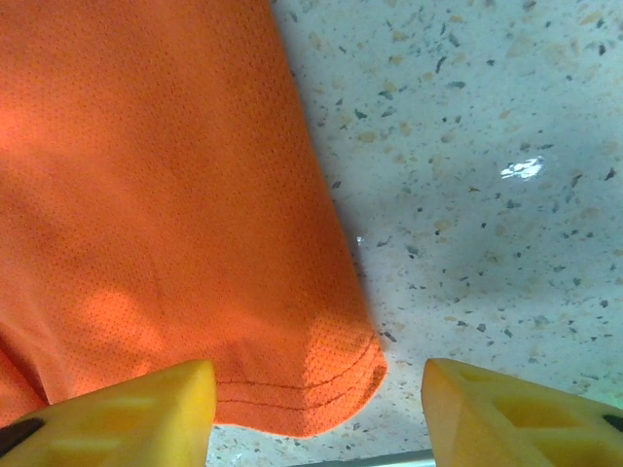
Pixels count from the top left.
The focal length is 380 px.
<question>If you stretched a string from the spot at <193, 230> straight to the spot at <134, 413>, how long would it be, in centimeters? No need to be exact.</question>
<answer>I'd say 5 centimeters.</answer>
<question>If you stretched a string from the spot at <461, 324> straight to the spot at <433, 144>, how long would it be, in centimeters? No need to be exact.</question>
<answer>I'd say 5 centimeters.</answer>
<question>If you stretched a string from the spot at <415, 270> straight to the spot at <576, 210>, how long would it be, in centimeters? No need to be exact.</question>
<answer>I'd say 4 centimeters.</answer>
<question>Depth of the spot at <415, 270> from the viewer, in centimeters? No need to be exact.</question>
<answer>I'd say 10 centimeters.</answer>
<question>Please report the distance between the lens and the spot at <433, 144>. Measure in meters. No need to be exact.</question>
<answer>Looks like 0.09 meters.</answer>
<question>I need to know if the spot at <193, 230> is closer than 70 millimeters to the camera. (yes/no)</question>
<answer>No.</answer>
